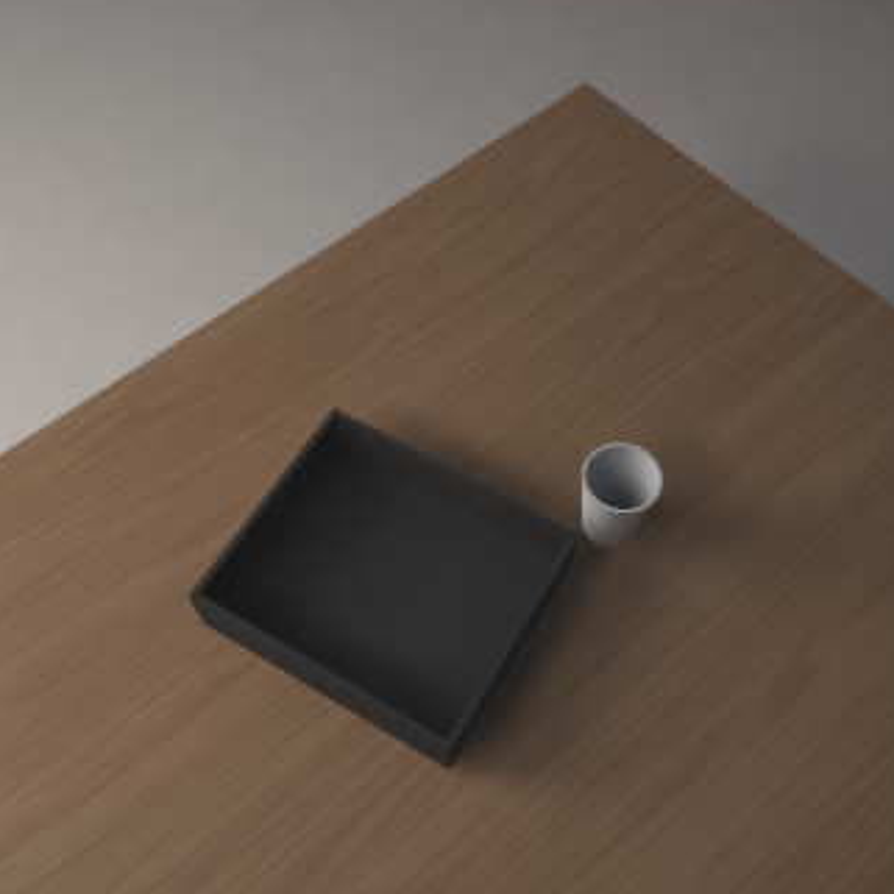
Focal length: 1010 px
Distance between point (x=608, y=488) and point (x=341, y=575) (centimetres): 25.4 centimeters
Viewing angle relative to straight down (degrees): 32°
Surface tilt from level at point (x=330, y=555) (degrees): 0°
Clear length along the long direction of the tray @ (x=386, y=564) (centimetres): 23.9 centimeters
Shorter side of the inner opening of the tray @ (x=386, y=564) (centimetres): 20.4 centimeters
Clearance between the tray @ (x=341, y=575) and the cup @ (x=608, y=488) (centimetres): 2.2 centimeters
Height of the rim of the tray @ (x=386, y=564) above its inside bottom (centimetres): 5.4 centimeters
